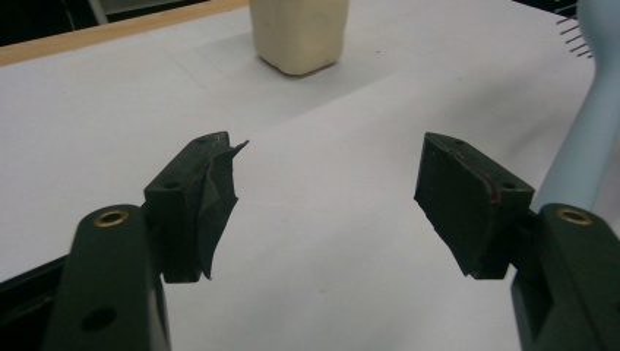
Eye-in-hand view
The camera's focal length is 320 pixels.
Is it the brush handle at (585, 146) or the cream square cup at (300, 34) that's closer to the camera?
The nearer one is the brush handle.
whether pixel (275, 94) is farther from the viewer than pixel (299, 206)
Yes.
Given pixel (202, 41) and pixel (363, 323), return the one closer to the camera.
Pixel (363, 323), I think.
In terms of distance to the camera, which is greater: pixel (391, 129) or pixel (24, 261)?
My answer is pixel (391, 129).
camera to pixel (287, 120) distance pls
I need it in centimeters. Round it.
The depth is 29 cm.
